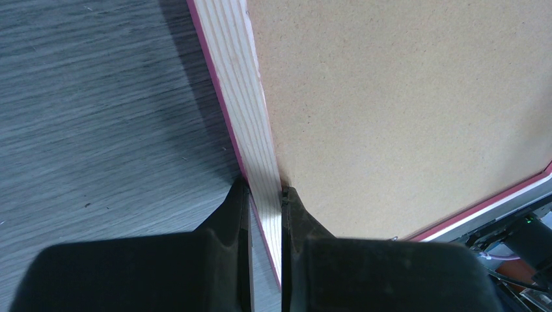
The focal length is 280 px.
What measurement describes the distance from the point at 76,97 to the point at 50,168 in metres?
0.032

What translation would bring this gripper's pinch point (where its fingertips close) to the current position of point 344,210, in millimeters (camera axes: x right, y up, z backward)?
(52, -20, -48)

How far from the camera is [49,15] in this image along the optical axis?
0.253 ft

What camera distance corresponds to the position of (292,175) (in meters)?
0.154

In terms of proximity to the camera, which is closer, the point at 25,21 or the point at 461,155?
the point at 25,21

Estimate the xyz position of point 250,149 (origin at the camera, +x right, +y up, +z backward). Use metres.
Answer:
(-0.011, 0.003, -0.126)

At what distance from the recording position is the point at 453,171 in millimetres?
223

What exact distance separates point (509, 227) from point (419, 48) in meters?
0.463

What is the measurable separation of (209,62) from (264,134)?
0.127ft

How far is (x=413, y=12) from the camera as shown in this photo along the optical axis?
11.8 cm

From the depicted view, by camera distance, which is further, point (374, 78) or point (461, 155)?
point (461, 155)

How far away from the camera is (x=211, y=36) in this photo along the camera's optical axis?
92 mm

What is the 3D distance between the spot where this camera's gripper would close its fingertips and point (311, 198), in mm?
36

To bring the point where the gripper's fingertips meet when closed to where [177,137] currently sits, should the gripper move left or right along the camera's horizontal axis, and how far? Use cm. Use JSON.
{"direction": "left", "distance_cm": 3.8}

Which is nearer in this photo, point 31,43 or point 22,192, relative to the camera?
point 31,43

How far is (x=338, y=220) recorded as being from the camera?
0.668ft

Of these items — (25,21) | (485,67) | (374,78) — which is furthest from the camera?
(485,67)

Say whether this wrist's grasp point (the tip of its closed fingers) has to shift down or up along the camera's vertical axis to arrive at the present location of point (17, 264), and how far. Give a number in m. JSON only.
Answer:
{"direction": "down", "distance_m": 0.031}

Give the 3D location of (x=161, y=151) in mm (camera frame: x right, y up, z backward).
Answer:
(-49, 2, -119)

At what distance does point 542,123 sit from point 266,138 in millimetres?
250

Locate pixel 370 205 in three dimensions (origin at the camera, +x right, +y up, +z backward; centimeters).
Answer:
(6.9, -3.6, -20.6)

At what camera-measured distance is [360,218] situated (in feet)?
0.701

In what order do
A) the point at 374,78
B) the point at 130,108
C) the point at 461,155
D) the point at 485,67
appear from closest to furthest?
the point at 130,108 → the point at 374,78 → the point at 485,67 → the point at 461,155

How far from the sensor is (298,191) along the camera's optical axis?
165 millimetres

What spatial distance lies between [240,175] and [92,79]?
0.255 feet

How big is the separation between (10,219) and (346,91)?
0.495 feet

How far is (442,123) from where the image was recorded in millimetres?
176
